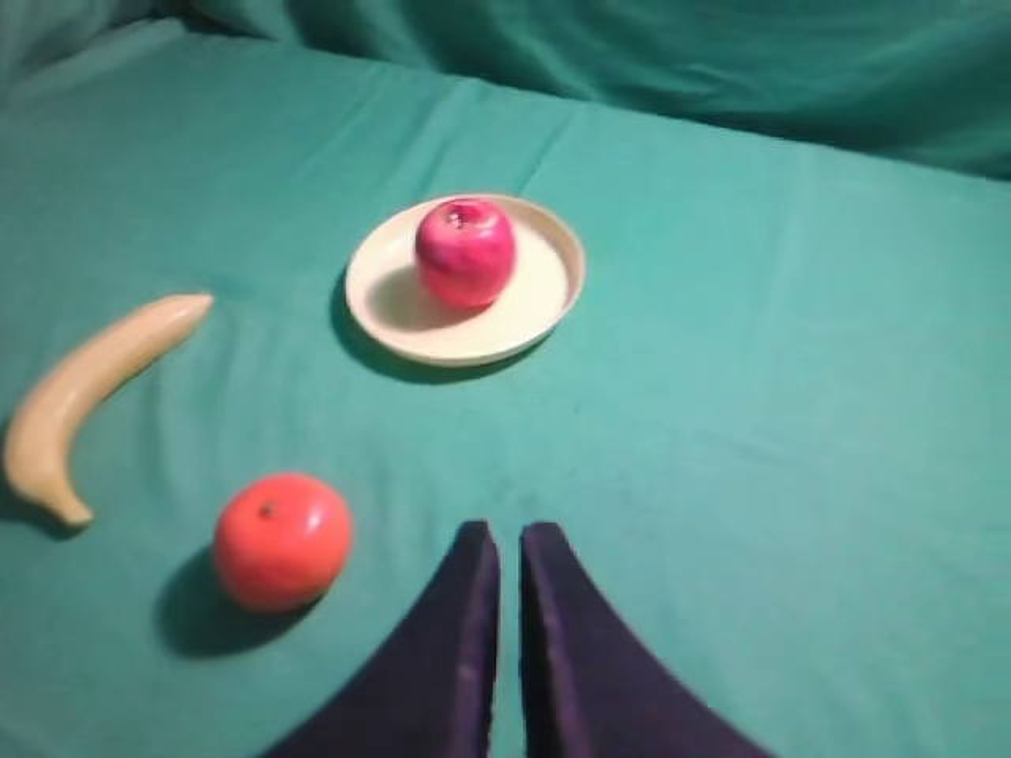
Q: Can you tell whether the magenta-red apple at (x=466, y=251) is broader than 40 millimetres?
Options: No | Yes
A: Yes
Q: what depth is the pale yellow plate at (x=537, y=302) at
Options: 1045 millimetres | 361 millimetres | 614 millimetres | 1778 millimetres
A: 614 millimetres
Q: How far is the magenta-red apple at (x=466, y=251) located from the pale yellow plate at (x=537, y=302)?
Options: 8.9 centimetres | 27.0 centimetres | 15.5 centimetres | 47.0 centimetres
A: 8.9 centimetres
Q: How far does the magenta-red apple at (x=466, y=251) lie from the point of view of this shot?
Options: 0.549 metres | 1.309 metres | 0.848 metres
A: 0.549 metres
